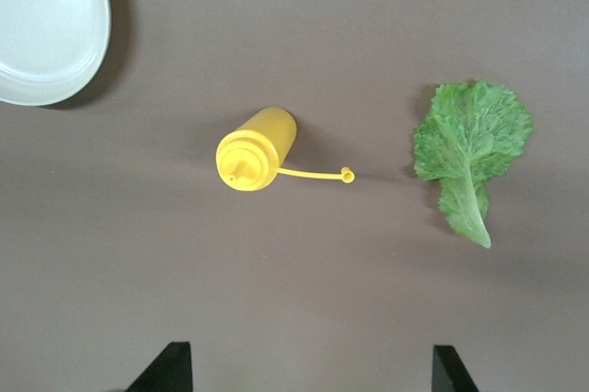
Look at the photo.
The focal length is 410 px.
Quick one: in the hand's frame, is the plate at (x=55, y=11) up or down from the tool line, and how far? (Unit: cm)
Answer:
22.1 centimetres up
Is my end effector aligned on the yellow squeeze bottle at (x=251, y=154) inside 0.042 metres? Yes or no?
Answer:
no
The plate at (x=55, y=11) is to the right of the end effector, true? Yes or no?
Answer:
no
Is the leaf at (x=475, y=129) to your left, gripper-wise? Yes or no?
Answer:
no
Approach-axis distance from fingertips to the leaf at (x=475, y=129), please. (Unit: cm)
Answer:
26.5 centimetres
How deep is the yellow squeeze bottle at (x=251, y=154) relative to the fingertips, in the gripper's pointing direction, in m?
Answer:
0.143 metres
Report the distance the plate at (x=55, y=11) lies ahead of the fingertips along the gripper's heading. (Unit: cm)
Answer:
26.7 centimetres
